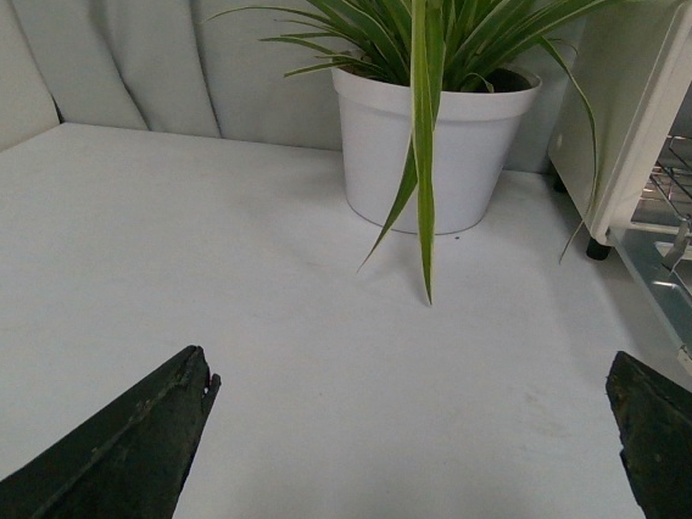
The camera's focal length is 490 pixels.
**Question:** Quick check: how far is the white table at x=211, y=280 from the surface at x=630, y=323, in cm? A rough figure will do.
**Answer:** The real-world distance between the white table at x=211, y=280 and the surface at x=630, y=323 is approximately 31 cm.

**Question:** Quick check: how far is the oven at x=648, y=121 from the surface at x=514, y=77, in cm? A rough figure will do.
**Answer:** The real-world distance between the oven at x=648, y=121 and the surface at x=514, y=77 is approximately 14 cm.

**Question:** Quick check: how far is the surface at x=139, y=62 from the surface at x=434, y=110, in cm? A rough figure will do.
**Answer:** The real-world distance between the surface at x=139, y=62 and the surface at x=434, y=110 is approximately 41 cm.

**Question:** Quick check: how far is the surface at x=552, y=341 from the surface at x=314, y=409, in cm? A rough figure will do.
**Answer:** The real-world distance between the surface at x=552, y=341 and the surface at x=314, y=409 is approximately 17 cm.

